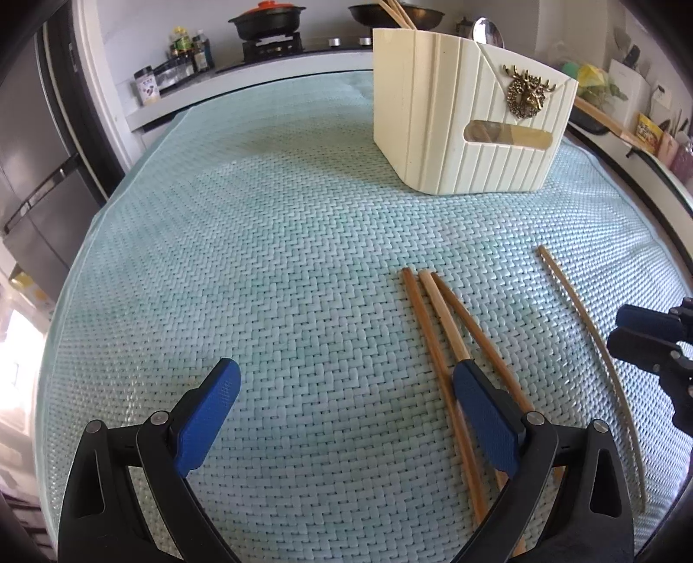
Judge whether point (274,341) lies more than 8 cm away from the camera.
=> Yes.
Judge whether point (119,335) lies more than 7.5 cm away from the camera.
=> Yes.
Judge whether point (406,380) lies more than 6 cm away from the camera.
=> Yes.
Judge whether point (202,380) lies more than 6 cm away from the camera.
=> Yes.
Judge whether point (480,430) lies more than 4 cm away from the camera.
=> Yes.
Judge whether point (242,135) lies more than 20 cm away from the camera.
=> Yes.
